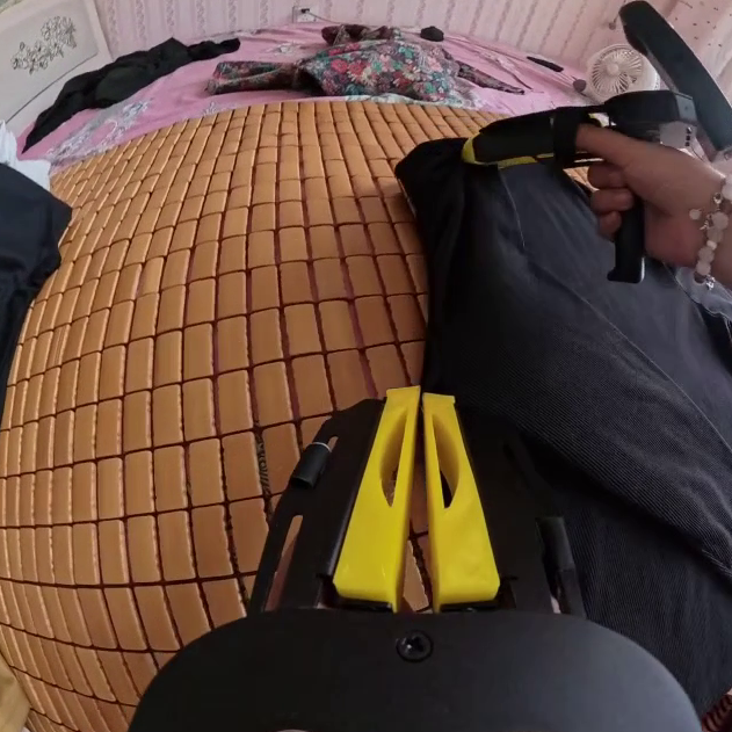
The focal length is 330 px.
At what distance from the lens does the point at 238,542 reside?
15.4 centimetres

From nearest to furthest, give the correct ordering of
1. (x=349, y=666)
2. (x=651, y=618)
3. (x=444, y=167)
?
(x=349, y=666), (x=651, y=618), (x=444, y=167)

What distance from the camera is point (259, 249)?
0.244 metres

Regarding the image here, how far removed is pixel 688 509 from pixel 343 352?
28.9cm

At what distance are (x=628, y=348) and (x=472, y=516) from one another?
252mm

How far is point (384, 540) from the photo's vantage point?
0.068m

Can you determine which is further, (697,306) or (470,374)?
(697,306)

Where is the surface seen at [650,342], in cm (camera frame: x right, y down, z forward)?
(25.8, -2.7, 22.5)

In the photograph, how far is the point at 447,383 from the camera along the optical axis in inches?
7.43

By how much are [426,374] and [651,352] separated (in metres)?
0.218

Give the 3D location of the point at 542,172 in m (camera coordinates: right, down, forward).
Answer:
(0.207, -0.248, 0.327)

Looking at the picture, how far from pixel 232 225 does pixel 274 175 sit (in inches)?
3.21

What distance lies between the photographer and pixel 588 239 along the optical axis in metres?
0.282

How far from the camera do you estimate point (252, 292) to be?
22.4cm

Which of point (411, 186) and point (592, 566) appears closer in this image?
point (592, 566)

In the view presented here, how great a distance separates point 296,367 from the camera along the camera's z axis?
20.1 cm

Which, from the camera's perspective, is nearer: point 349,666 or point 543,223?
point 349,666

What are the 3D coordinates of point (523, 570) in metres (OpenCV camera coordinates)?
(0.032, 0.044, 0.055)

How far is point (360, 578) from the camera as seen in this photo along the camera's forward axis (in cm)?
6.0

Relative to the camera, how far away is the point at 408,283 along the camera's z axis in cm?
23.7

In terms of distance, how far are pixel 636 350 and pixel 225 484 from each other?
325 millimetres

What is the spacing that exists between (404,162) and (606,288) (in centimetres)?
23.0

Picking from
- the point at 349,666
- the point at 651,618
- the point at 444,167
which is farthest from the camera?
the point at 444,167
